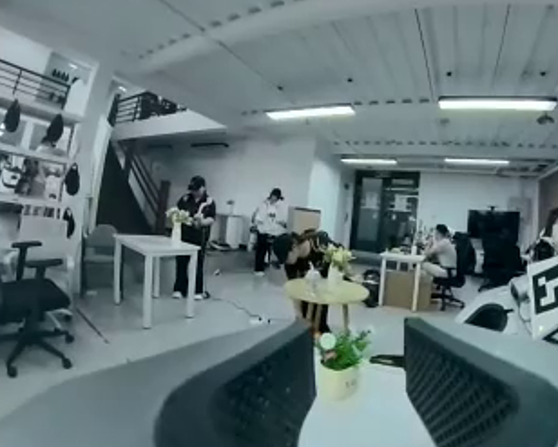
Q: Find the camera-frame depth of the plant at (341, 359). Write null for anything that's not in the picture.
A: 63cm
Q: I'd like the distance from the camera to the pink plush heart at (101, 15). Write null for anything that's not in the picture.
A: null
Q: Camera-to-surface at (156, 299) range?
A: 326cm
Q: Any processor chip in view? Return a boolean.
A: false
